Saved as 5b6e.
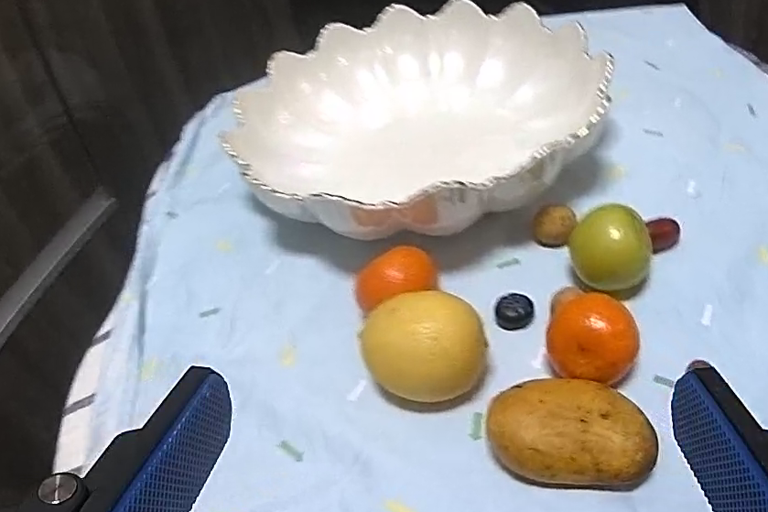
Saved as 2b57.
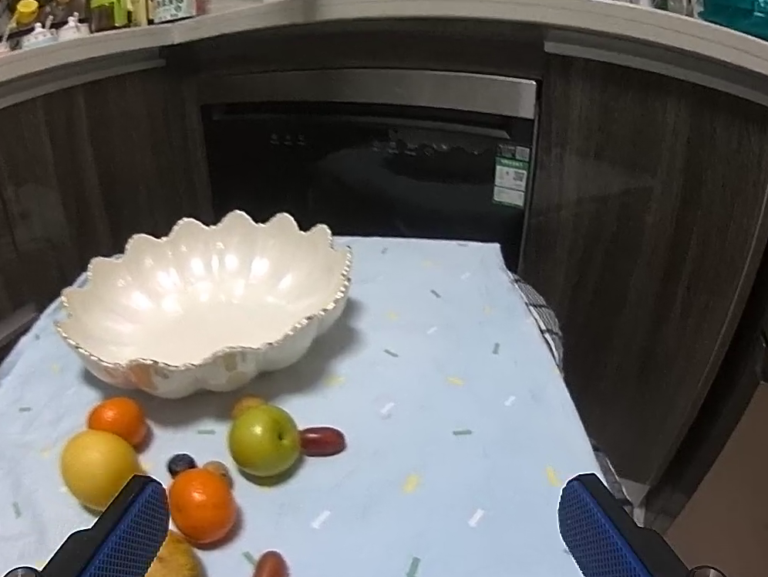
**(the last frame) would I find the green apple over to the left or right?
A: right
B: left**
B

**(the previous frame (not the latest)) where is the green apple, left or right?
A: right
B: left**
A

